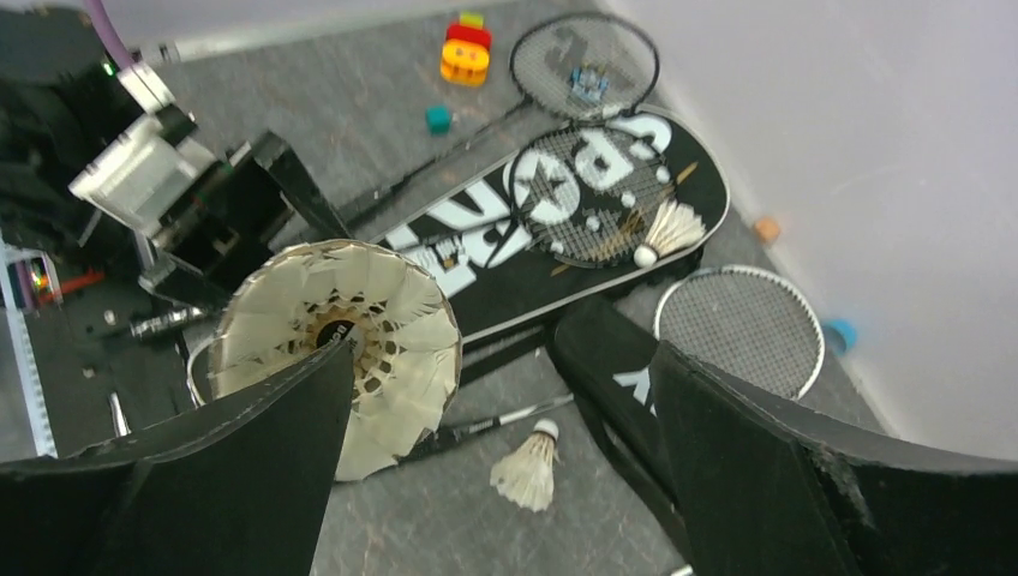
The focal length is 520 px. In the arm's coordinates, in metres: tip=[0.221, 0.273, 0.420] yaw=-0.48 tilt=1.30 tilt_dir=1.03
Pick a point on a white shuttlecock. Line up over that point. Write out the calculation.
White shuttlecock: at (521, 473)
Spot straight below the gripper: (416, 466)
Gap right in the picture: about 0.095 m
Gap up in the picture: about -0.008 m
Picture right, in the arm's axes = (cos(yaw), sin(yaw)) = (cos(-0.48), sin(-0.48)) = (0.887, -0.462)
Picture up, in the arm's axes = (-sin(yaw), cos(yaw)) = (0.462, 0.887)
Move = gap right * picture right + gap up * picture up = 0.095 * (0.887, -0.462) + (-0.008) * (0.462, 0.887) = (0.081, -0.051) m
Target = tip + move = (0.221, 0.273) + (0.081, -0.051) = (0.302, 0.222) m
Length of the move = sqrt(0.081^2 + (-0.051)^2) = 0.096 m
Lined up before moving (within 0.02 m)? 0.096 >= 0.02, so no
